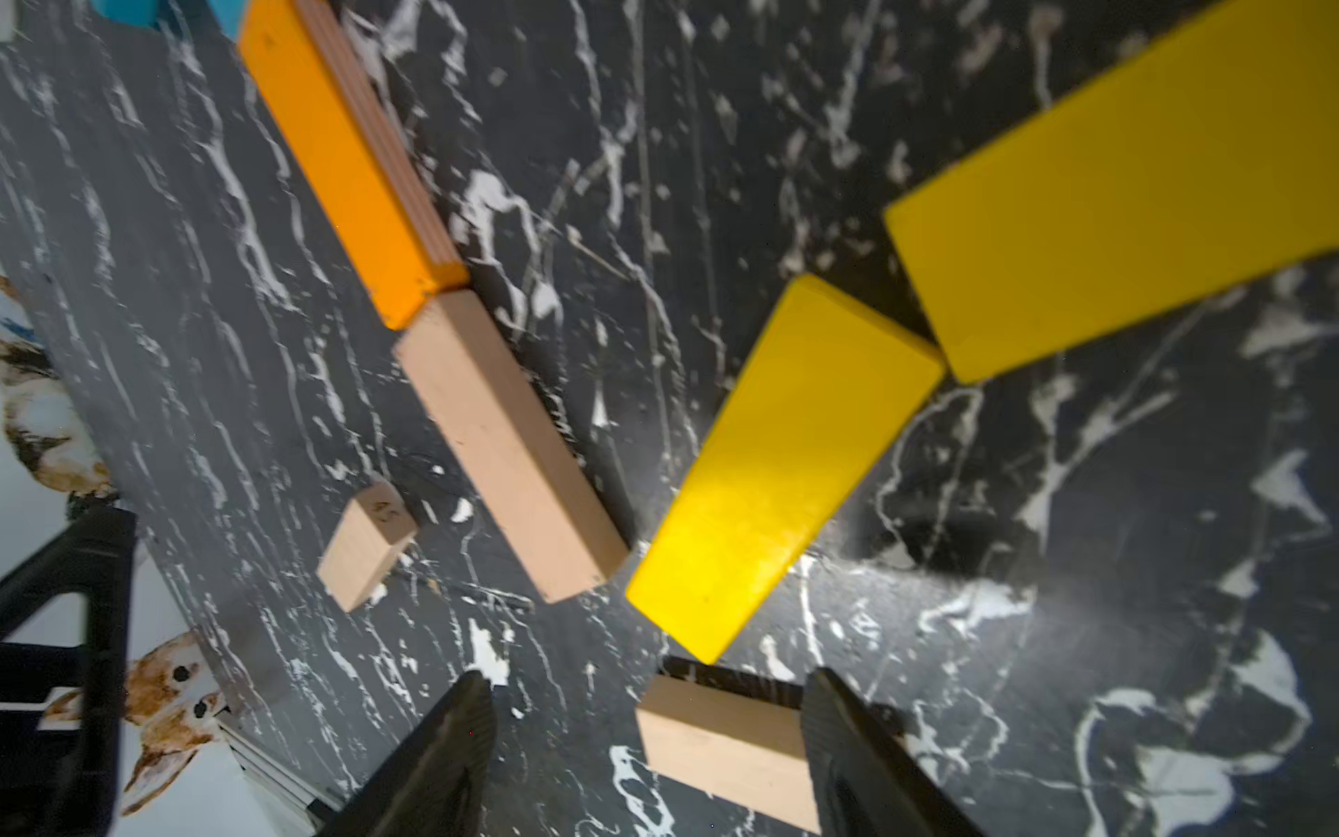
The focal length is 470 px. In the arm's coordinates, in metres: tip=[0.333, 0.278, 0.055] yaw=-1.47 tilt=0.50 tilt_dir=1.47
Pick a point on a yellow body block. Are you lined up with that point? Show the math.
Yellow body block: at (295, 50)
Going straight down, the gripper lands at: (700, 611)
Gap right in the picture ≈ -0.121 m
Gap up in the picture ≈ 0.123 m
Picture right, in the arm's axes = (cos(yaw), sin(yaw)) = (cos(-1.47), sin(-1.47)) = (0.101, -0.995)
Picture up, in the arm's axes = (-sin(yaw), cos(yaw)) = (0.995, 0.101)
Move = gap right × picture right + gap up × picture up = -0.121 × (0.101, -0.995) + 0.123 × (0.995, 0.101) = (0.110, 0.133) m
Goal = tip + move = (0.333, 0.278) + (0.110, 0.133) = (0.443, 0.411) m
Length of the move = √(0.110² + 0.133²) = 0.173 m
Lined up (within 0.02 m)? 0.173 ≥ 0.02, so no
